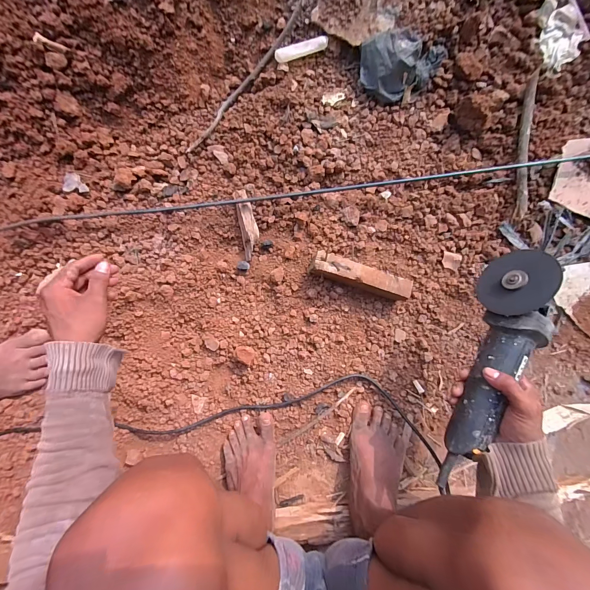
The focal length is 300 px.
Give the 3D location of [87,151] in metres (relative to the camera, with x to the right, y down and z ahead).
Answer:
(-0.411, -0.283, 0.597)

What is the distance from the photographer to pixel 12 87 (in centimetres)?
56.0

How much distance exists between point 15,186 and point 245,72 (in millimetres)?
510

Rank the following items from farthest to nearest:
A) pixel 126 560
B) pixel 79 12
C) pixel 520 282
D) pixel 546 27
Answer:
pixel 546 27, pixel 79 12, pixel 520 282, pixel 126 560

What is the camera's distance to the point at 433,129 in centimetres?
61.2

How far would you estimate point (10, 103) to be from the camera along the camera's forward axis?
565 millimetres

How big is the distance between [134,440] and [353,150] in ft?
2.340

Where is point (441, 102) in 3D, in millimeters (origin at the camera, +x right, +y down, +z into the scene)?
(295, -388, 609)

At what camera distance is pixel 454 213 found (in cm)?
59.7

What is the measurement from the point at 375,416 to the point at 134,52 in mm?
820

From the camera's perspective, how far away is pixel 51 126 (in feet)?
1.894

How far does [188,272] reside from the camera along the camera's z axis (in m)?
0.585

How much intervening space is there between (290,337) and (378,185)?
1.145 feet

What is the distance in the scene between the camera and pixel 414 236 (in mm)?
604

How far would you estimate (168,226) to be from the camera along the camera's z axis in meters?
0.593

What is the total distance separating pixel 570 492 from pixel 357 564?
0.487 metres

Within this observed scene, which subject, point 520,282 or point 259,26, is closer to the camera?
point 520,282

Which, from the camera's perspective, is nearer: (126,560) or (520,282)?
(126,560)

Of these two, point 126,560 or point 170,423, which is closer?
point 126,560

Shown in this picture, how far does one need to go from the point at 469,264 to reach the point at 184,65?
0.678m

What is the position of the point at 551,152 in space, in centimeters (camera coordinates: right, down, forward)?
(50.1, -27.8, 59.0)

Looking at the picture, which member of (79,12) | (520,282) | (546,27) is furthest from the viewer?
(546,27)

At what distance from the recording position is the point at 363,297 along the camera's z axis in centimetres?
59.6
